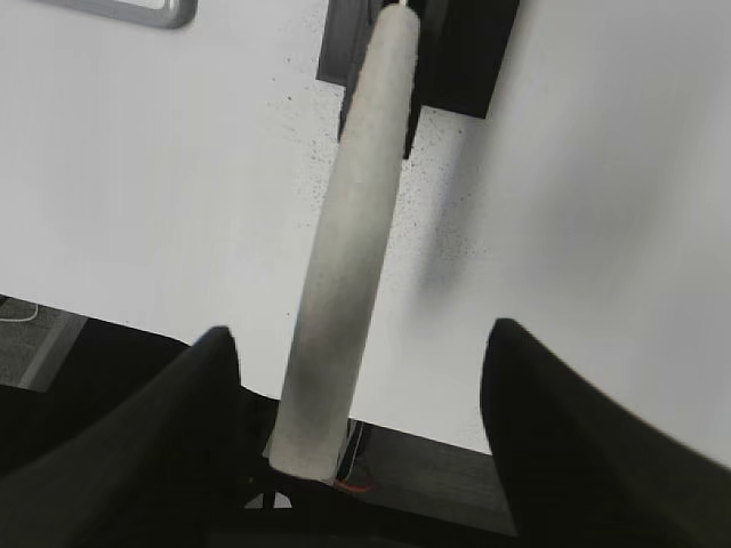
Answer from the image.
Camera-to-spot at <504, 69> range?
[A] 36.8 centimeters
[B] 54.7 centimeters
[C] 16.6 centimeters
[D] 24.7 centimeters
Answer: D
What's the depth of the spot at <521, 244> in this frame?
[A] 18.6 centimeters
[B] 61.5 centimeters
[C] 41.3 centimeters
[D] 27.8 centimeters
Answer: D
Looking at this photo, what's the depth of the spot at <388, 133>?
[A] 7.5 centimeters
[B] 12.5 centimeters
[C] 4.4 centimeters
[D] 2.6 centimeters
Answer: B
